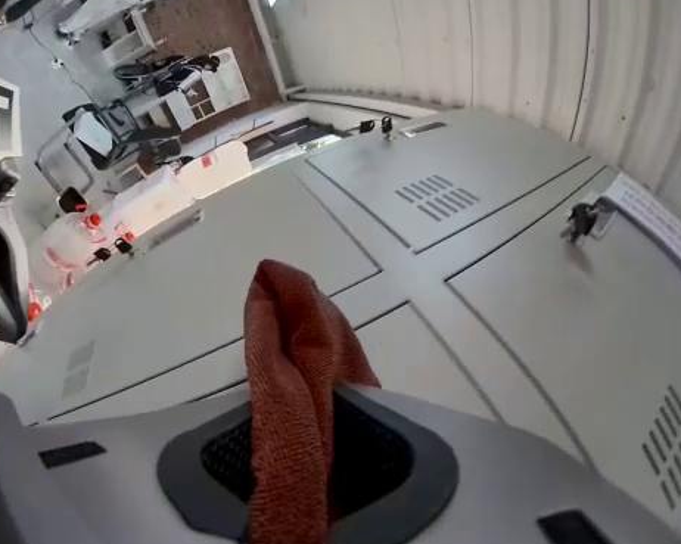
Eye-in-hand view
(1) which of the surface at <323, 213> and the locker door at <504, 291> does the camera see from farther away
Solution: The surface at <323, 213>
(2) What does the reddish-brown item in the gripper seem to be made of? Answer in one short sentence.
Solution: It seems to be made of woven or knitted fabric.
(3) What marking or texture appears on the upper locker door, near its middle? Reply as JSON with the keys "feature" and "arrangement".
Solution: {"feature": "narrow slots", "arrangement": "parallel rows"}
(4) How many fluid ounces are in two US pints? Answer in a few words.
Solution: 32 fluid ounces
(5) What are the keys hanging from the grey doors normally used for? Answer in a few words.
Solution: Locking and unlocking the doors
